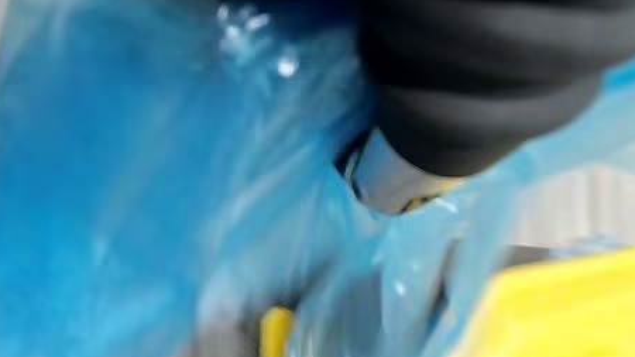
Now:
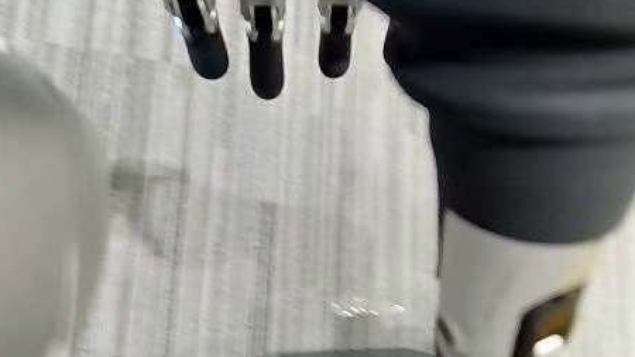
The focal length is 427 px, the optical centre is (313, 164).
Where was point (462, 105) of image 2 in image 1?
on the gripper
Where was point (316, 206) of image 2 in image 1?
hidden
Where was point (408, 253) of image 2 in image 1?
hidden
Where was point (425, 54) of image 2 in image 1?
on the gripper
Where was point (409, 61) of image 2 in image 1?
on the gripper
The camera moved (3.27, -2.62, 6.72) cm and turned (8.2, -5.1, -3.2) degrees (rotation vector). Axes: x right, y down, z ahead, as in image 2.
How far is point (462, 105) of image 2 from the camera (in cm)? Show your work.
Match in image 1: it moves with the camera, so can't triangulate
Estimated depth ~ 5.3 cm
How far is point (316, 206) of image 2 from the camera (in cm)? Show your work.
Match in image 1: hidden, so can't triangulate
Estimated depth ~ 58.1 cm
